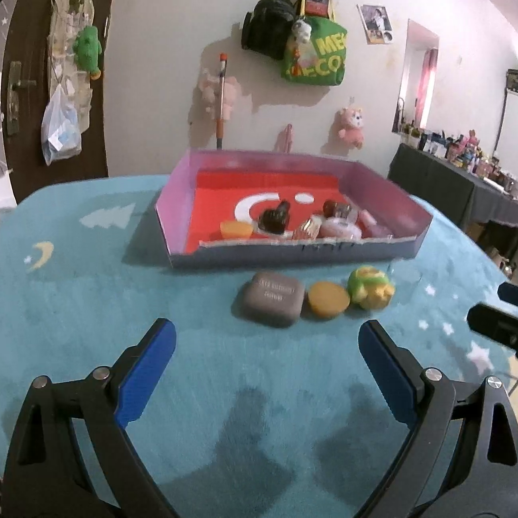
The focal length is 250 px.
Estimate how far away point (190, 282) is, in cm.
22.3
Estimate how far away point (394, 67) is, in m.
1.023
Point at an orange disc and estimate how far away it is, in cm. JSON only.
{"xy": [328, 299], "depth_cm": 20.2}
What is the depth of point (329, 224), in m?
0.291
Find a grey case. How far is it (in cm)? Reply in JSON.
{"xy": [271, 299], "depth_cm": 19.2}
